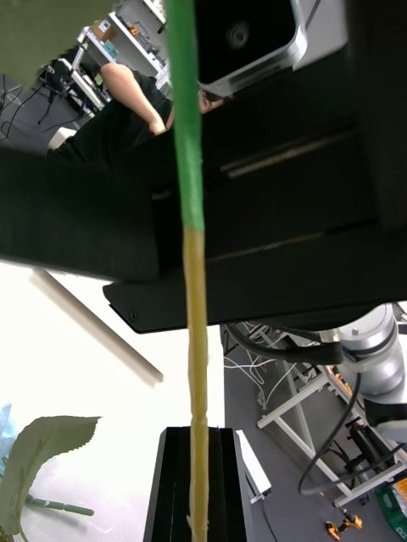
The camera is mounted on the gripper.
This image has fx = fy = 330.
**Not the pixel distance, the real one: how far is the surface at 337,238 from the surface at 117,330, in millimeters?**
Estimated: 545 mm.

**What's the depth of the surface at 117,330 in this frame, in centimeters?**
The surface at 117,330 sits about 58.0 cm away.

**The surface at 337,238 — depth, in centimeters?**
7.6 cm from the camera.

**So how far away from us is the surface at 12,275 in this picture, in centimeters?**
I'd estimate 50.4 cm.

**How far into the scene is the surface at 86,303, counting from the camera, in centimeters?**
It's roughly 56.5 cm from the lens.

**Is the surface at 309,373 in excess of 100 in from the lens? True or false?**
True

